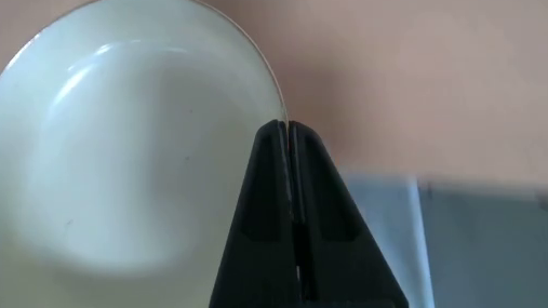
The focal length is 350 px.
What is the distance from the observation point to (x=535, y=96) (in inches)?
6.84

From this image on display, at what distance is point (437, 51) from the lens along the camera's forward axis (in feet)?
0.595

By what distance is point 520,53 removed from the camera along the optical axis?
0.175 metres

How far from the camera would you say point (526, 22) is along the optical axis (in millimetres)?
177

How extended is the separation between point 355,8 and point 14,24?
25.6 centimetres

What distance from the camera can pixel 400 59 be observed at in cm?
18.6

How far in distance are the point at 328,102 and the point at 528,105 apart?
3.73 inches

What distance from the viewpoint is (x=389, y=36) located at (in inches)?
7.44

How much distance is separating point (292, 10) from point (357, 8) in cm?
3.7

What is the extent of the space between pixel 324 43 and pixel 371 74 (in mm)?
31

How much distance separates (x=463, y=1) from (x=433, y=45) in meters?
0.028

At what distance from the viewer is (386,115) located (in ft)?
0.612

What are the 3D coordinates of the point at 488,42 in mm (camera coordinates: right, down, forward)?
(105, -55, 178)

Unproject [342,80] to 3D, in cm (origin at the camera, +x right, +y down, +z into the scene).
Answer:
(3.7, -4.0, 19.5)

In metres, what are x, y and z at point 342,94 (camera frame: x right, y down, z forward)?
(0.037, -0.032, 0.194)

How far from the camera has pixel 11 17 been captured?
26.6cm

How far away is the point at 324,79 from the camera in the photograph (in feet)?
0.647

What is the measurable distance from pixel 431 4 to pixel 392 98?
5.3 centimetres
